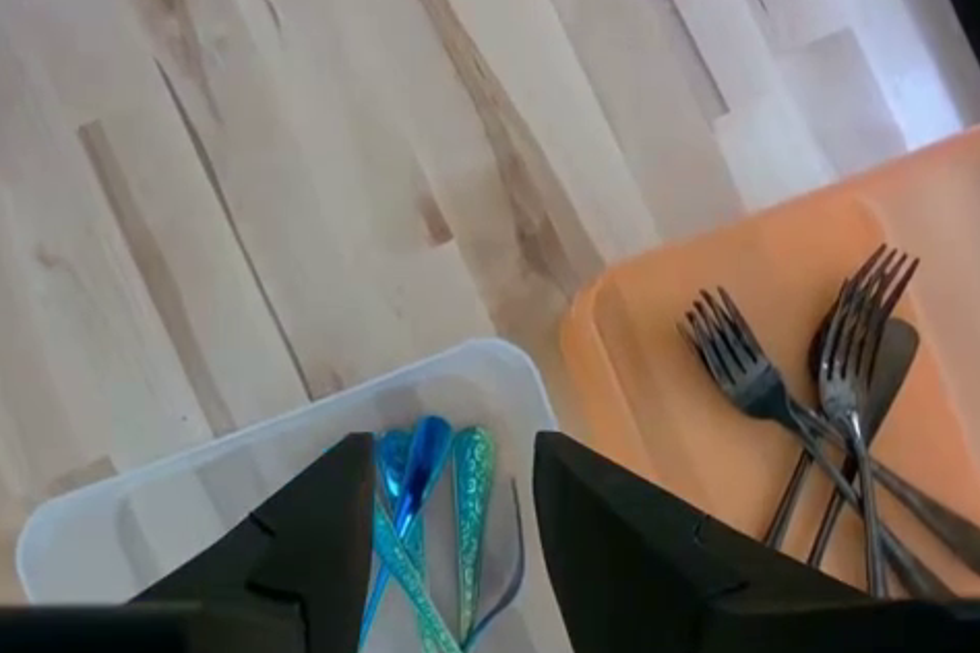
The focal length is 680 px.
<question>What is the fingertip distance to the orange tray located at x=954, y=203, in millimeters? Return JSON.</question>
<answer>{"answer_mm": 337}</answer>
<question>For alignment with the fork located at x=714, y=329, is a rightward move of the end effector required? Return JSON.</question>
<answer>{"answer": true}</answer>
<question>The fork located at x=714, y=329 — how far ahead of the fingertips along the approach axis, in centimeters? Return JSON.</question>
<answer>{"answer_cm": 18.3}</answer>
